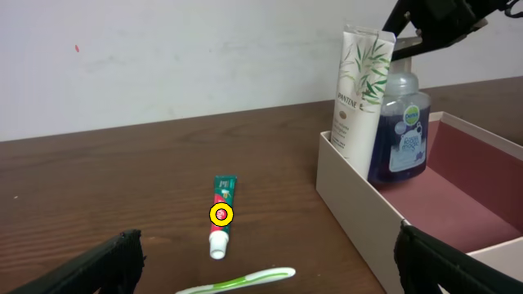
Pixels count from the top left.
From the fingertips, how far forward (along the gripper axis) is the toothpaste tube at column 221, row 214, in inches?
7.1 inches
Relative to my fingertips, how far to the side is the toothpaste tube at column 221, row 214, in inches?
Left: 2.0 inches
